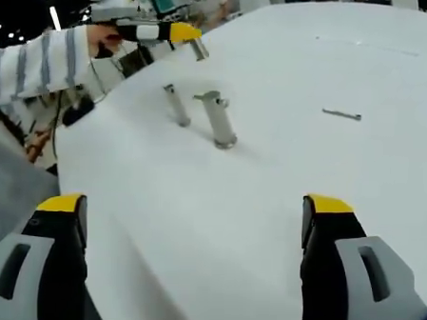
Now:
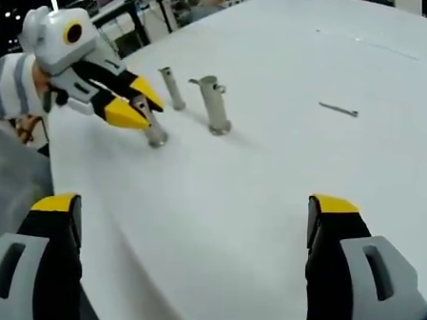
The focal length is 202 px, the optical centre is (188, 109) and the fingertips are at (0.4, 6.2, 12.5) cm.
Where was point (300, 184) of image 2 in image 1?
[302, 190]
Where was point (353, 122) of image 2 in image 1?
[356, 126]
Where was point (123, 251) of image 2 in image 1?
[131, 257]
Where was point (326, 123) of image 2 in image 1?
[329, 129]
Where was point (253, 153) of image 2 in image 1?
[256, 164]
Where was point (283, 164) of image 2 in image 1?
[287, 172]
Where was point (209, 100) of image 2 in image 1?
[213, 115]
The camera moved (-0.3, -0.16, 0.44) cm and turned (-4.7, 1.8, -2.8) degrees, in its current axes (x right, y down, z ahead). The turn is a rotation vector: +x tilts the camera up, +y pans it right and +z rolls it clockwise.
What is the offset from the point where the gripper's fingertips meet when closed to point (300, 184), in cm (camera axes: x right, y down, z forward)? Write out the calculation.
Same point in image 1: (302, 190)
Lens distortion: too large to triangulate
Depth by eye ≈ 14.2 cm
Right of the camera ≈ 9.3 cm
Down from the camera ≈ 6.3 cm
Offset = (right, down, depth) − fingertips = (9.3, 6.3, 14.2) − (0.4, 6.2, 12.5) = (8.9, 0.1, 1.7) cm
Between the fingers? no
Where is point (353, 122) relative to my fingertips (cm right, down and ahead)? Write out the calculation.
Same point in image 1: (356, 126)
Lens distortion: too large to triangulate
Depth by eye ≈ 16.5 cm
Right of the camera ≈ 17.9 cm
Down from the camera ≈ 1.4 cm
Offset = (right, down, depth) − fingertips = (17.9, 1.4, 16.5) − (0.4, 6.2, 12.5) = (17.5, -4.8, 4.0) cm
Between the fingers? no
